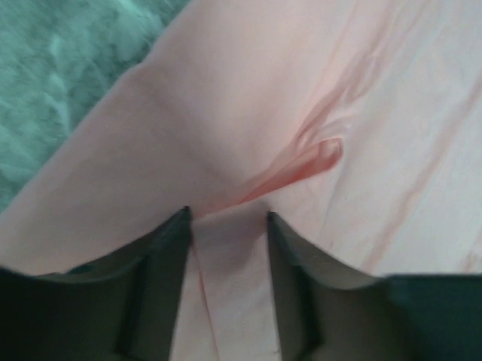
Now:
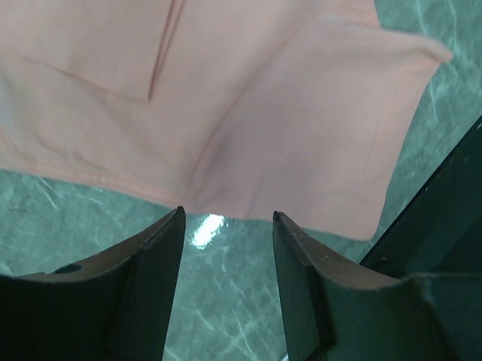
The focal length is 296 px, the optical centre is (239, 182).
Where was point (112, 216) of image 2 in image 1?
out of view
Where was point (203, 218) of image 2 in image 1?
out of view
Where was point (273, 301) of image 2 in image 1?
out of view
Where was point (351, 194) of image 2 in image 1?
out of view
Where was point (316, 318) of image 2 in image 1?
on the gripper
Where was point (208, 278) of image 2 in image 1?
out of view
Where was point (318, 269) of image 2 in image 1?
on the gripper
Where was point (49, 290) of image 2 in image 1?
on the gripper
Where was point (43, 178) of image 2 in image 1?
out of view
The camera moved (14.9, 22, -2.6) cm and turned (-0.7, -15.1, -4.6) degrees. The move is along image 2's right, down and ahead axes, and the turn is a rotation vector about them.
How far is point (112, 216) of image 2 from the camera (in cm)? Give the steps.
In image 1: out of view, so can't triangulate
Estimated depth ~ 24.0 cm
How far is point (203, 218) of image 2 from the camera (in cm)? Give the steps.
In image 1: out of view, so can't triangulate
Estimated depth ~ 25.2 cm
